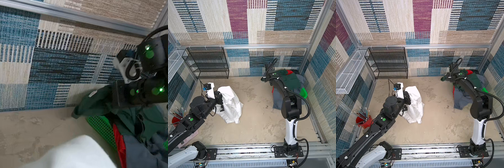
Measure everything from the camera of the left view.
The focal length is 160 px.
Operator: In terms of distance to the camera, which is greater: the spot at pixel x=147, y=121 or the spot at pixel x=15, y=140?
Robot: the spot at pixel x=147, y=121
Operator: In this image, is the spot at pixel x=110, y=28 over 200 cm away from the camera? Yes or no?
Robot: no
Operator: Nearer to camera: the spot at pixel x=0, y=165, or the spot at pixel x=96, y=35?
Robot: the spot at pixel x=0, y=165
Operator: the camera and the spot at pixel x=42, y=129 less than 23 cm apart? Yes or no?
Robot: no
